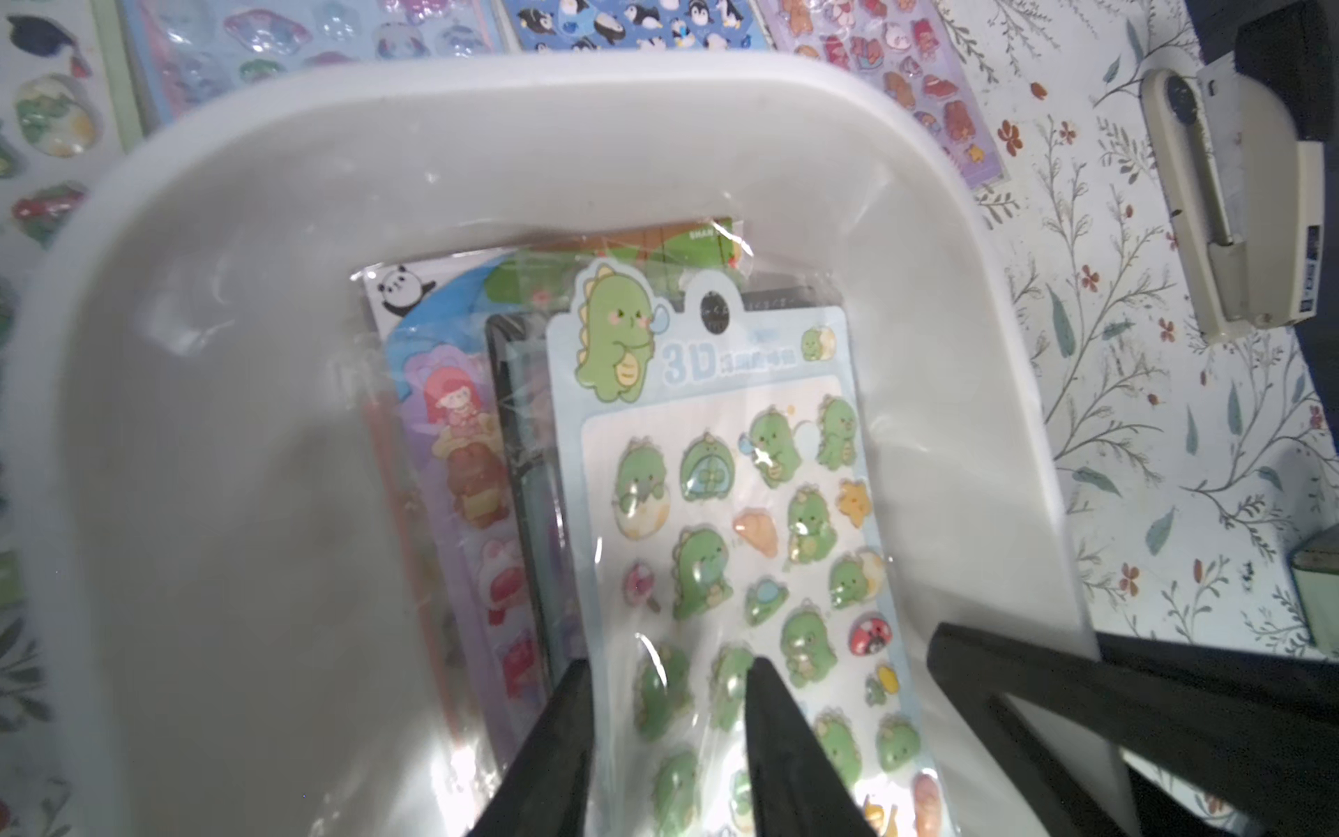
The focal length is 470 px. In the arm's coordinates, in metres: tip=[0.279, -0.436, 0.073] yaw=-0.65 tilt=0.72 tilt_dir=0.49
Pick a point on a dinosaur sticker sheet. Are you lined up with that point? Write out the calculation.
Dinosaur sticker sheet: at (722, 530)
Going straight down, the gripper lands at: (663, 678)
Offset right in the picture ≈ 0.013 m
Offset up in the picture ≈ 0.027 m
Picture right, in the arm's axes = (cos(yaw), sin(yaw)) = (cos(-0.65), sin(-0.65)) = (0.796, -0.605)
Picture up, in the arm's axes = (-sin(yaw), cos(yaw)) = (0.605, 0.796)
Move = offset right × picture right + offset up × picture up = 0.013 × (0.796, -0.605) + 0.027 × (0.605, 0.796) = (0.027, 0.014) m
Goal = tip + move = (0.279, -0.436) + (0.027, 0.014) = (0.306, -0.422) m
Length of the move = √(0.027² + 0.014²) = 0.030 m
Lined up (within 0.02 m)? 0.030 ≥ 0.02, so no
